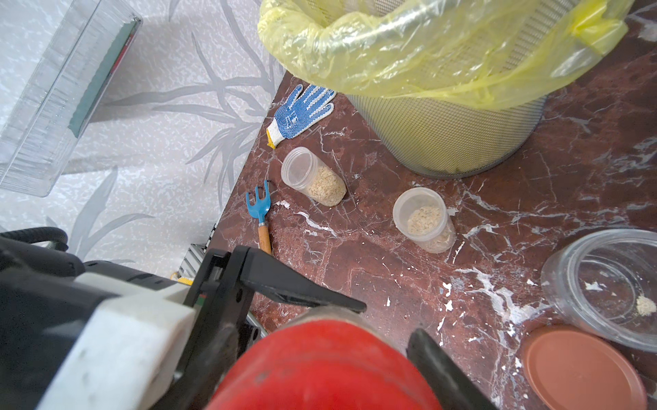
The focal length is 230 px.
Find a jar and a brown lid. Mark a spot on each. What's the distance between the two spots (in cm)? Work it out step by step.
Jar: pixel (306, 174), depth ~ 36.1 cm
Brown lid: pixel (578, 373), depth ~ 23.3 cm
Offset across the image ~ 34.9 cm
Depth offset = 36.1 - 23.3 = 12.8 cm
Distance = sqrt(offset across the image**2 + depth offset**2) = sqrt(34.9**2 + 12.8**2) = 37.2 cm
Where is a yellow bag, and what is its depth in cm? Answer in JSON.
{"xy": [457, 52], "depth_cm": 14.2}
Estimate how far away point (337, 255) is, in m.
0.43
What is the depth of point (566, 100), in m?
0.30
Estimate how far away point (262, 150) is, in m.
0.65
